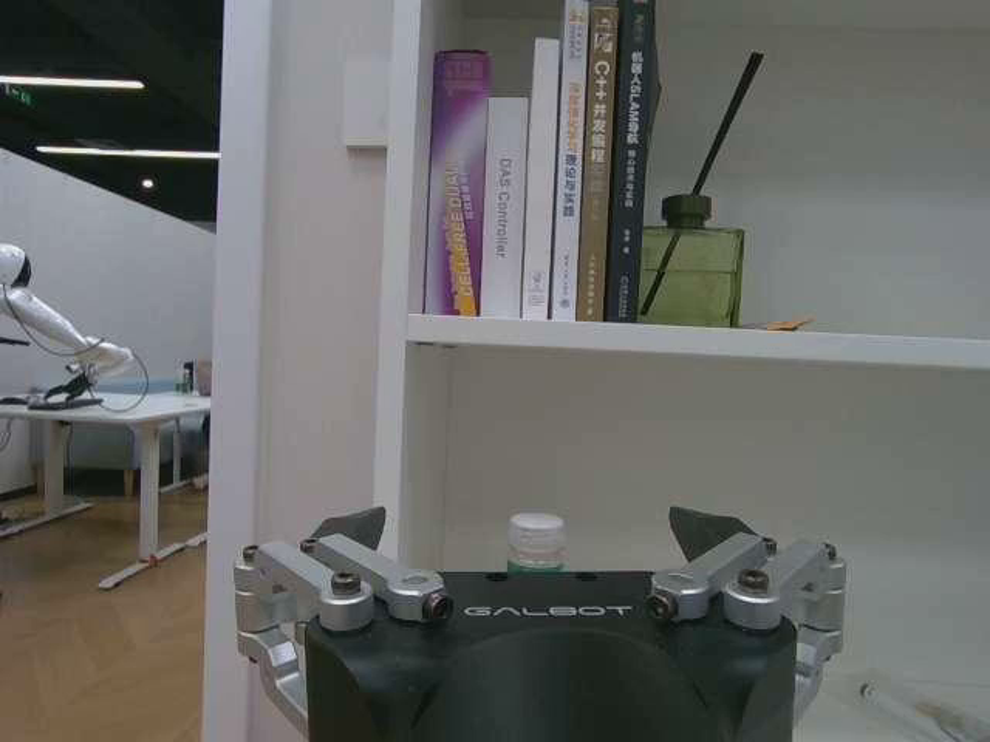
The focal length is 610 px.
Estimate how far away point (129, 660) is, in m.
1.953
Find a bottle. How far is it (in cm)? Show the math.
Position in the image: (534, 532)
Edges: (509, 542), (563, 542)
Size in the image = 563 - 509 = 54 px
Physical size ~ 3.8 cm
Distance = focal length * physical size / size in the image = 610 * 3.8 / 54 = 42.9 cm
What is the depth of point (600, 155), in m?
0.444
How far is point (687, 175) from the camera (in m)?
0.621
